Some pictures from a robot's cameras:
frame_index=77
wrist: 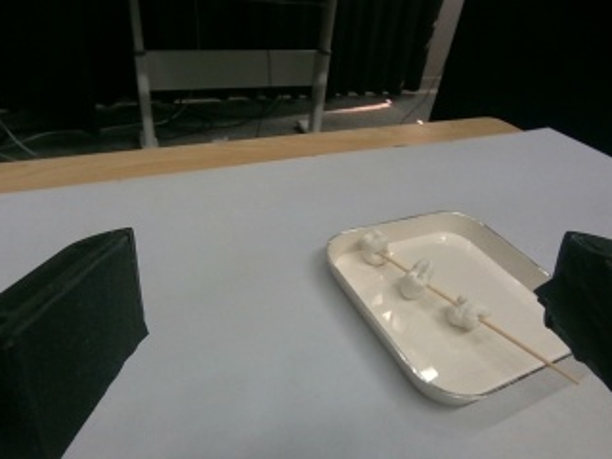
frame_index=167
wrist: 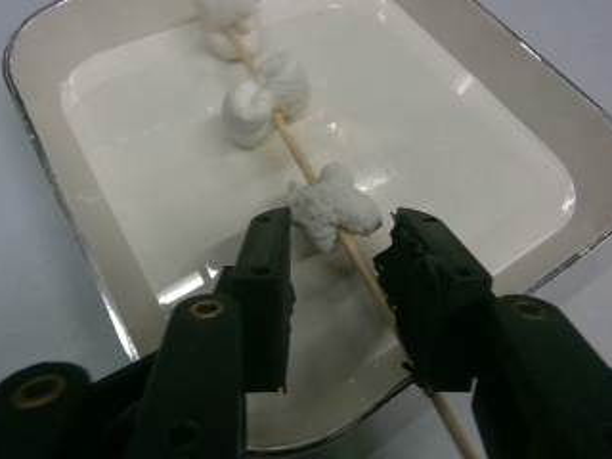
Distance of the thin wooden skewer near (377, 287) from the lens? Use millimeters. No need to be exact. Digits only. 93
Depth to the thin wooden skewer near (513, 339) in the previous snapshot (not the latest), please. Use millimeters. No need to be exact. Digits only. 254
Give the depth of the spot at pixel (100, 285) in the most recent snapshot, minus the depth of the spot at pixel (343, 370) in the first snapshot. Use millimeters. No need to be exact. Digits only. -152
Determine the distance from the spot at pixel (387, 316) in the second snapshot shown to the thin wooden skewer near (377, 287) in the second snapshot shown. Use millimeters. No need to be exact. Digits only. 7
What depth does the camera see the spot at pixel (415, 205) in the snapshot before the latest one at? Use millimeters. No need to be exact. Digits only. 397
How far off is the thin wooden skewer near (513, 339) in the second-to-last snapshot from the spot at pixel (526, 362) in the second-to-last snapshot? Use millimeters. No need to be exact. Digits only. 20
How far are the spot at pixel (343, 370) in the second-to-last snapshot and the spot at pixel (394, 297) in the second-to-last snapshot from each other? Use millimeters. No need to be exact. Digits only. 73
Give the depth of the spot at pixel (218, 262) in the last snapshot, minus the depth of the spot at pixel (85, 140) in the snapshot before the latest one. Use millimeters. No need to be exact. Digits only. -1569
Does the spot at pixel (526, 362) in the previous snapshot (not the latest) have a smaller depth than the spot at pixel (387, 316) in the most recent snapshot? no
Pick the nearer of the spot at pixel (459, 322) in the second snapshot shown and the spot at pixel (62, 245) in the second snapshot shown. spot at pixel (459, 322) in the second snapshot shown
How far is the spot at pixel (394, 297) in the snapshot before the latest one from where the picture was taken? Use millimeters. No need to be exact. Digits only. 292
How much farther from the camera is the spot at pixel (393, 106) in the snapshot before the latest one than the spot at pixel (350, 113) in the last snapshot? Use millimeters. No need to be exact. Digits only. 2227
